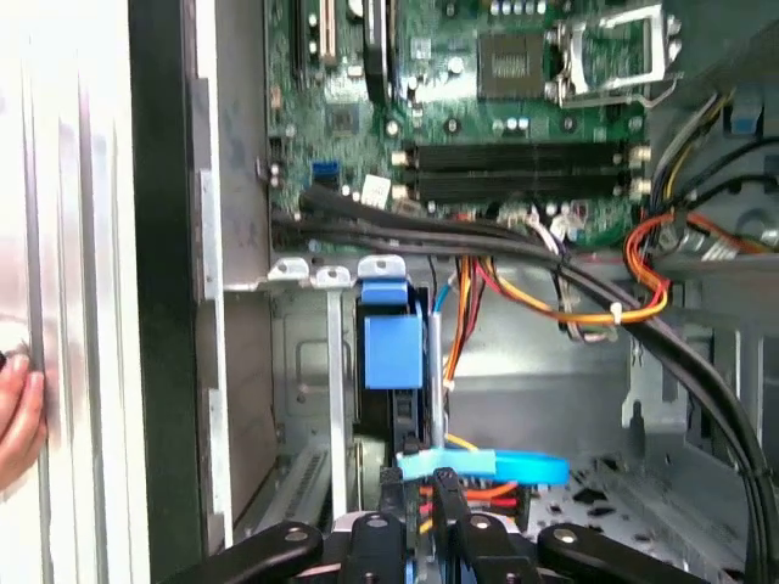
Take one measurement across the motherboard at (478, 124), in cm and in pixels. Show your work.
Real size ≈ 24.3 cm
Edges: (268, 124), (643, 124)
Apparent size = 643 - 268 = 375 px
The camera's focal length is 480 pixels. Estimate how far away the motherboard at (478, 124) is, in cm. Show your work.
Depth = focal length × real size / apparent size = 480 × 24.3 / 375 = 31.1 cm
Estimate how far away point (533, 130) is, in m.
0.310
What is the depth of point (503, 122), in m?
0.311
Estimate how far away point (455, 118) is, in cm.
31.0
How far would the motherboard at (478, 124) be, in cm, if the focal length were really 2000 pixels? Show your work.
Depth = focal length × real size / apparent size = 2000 × 24.3 / 375 = 129.6 cm
